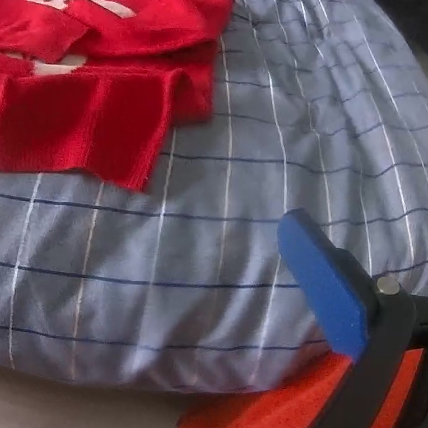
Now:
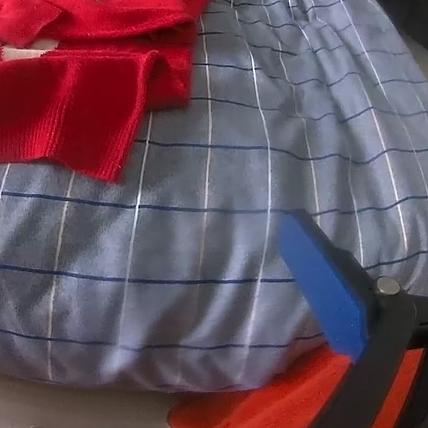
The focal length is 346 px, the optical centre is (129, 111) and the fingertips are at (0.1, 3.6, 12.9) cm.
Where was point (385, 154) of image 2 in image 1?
[394, 168]
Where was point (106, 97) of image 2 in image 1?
[134, 112]
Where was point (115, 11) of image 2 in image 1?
[140, 29]
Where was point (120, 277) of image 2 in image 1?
[144, 280]
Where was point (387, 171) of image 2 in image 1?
[396, 184]
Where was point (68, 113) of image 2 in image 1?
[97, 127]
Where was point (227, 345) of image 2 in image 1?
[242, 347]
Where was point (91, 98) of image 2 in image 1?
[120, 113]
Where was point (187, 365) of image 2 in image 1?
[204, 366]
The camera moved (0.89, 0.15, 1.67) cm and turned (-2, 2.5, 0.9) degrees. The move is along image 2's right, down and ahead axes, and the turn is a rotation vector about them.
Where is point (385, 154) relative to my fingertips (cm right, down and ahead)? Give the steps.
Match in image 1: (394, 168)
Lens distortion: too large to triangulate
Depth by eye ≈ 25.4 cm
Right of the camera ≈ 23.7 cm
Down from the camera ≈ 4.0 cm
Offset = (right, down, depth) - fingertips = (23.7, 4.0, 25.4) - (0.1, 3.6, 12.9) = (23.6, 0.4, 12.5) cm
Between the fingers? no
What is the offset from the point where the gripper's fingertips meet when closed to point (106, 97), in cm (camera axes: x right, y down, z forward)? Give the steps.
Match in image 1: (134, 112)
Lens distortion: small
Without the rotation = (134, 112) rotated by (2, -2.5, -0.9) degrees = (119, 100)
Disparity in x = 119 - 106 = 13 px
Pixels from centre = 119 - 129 = -10 px
Depth = (focal length * move right - pixels from centre * move ahead) / disparity = (346 * 0.89 - (-10) * 1.67) / 13 = (307.94 - (-16.7)) / 13 = 324.64 / 13 = 25.0 cm
Right of the camera = (x - centre x) * depth / focal length = (106 - 129) * 25.0 / 346 = -1.7 cm
Down from the camera = (y - centre y) * depth / focal length = (97 - 111) * 25.0 / 346 = -1.0 cm
Offset = (right, down, depth) - fingertips = (-1.7, -1.0, 25.0) - (0.1, 3.6, 12.9) = (-1.8, -4.6, 12.1) cm
Between the fingers? no
